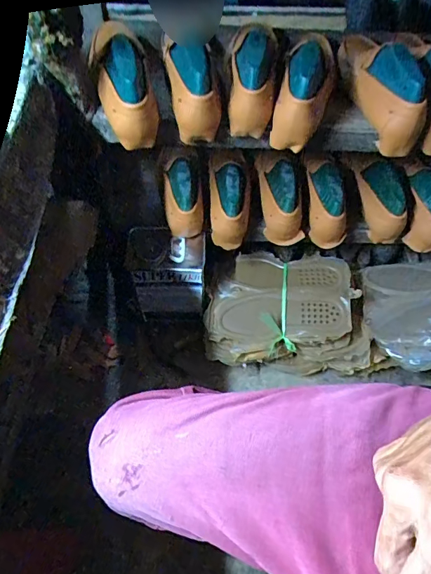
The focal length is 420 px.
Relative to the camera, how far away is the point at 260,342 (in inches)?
34.30

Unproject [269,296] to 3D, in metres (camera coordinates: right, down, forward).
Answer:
(0.117, 0.021, 0.910)

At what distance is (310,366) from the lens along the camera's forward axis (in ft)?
2.986

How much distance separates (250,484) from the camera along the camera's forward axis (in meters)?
0.373

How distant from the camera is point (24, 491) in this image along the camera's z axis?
0.782m

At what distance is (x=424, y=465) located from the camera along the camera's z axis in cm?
23.7

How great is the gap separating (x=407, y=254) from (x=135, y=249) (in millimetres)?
602

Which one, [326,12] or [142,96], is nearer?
[142,96]

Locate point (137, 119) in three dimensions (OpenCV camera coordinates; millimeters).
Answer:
(-110, -238, 593)

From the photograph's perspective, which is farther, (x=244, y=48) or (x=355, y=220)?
(x=355, y=220)

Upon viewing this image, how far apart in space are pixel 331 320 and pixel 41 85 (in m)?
0.666

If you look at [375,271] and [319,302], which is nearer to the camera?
[319,302]

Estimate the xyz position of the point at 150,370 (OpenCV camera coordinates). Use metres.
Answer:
(-0.148, 0.189, 0.948)

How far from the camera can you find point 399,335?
828mm

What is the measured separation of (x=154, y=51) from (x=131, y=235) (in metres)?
0.326

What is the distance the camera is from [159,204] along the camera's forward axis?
0.907 metres

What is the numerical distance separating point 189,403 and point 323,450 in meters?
0.142

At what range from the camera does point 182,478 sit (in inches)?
15.25

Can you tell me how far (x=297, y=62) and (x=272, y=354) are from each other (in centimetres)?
54.3

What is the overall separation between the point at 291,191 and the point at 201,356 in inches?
16.10

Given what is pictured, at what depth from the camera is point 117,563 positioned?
0.769m

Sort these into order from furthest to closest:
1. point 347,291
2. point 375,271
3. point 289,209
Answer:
point 375,271
point 347,291
point 289,209

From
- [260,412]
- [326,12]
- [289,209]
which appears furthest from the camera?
[326,12]
